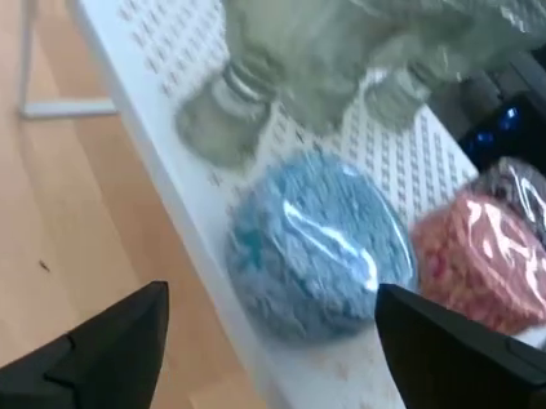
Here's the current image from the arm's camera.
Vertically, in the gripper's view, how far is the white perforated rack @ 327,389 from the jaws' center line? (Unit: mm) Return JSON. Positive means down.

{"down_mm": 47}

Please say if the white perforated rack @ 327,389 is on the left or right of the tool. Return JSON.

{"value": "right"}

